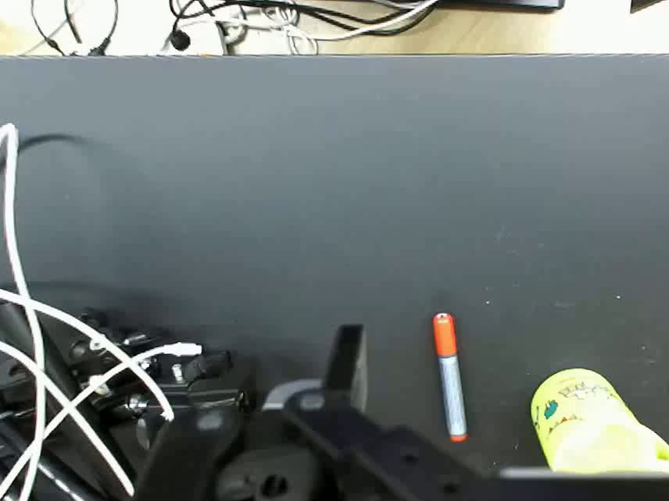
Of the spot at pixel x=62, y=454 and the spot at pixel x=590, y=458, the spot at pixel x=62, y=454 is lower.
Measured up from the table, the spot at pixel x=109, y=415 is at 6 cm.
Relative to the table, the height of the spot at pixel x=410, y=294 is 0 cm.
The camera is 50 cm above the table.
